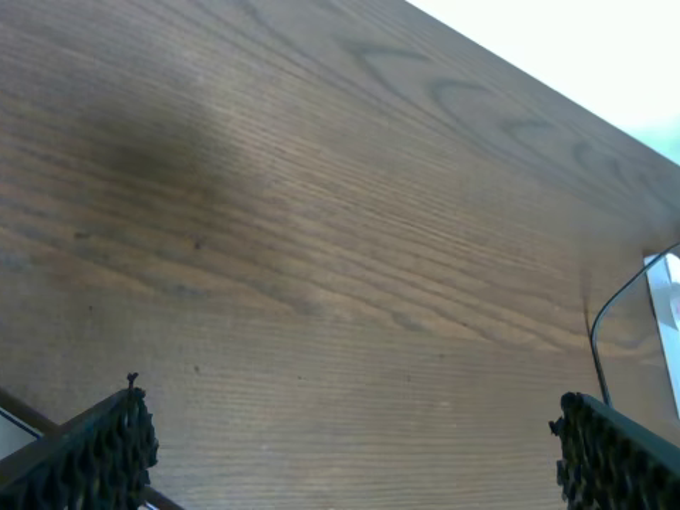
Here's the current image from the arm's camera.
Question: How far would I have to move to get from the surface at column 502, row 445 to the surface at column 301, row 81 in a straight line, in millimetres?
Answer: 339

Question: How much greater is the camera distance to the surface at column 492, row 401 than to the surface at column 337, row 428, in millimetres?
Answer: 76

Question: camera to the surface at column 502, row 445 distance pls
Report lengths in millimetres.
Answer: 367

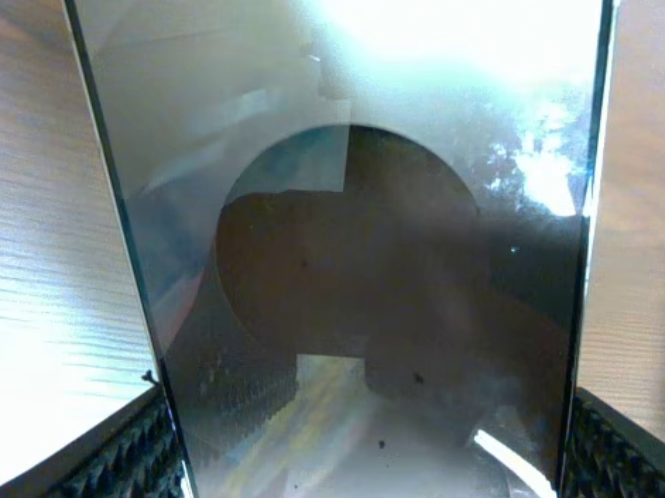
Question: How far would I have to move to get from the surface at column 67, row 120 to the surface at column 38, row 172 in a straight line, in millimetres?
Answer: 23

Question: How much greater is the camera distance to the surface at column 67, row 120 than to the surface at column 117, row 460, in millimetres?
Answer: 118

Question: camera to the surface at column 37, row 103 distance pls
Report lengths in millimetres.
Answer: 185

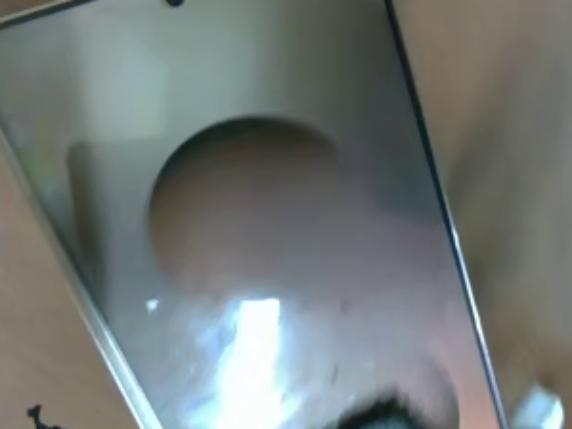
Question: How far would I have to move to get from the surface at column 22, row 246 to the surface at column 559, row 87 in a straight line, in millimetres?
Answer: 309

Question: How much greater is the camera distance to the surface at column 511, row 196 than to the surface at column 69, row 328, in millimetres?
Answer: 152

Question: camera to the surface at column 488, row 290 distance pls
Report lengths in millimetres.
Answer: 423

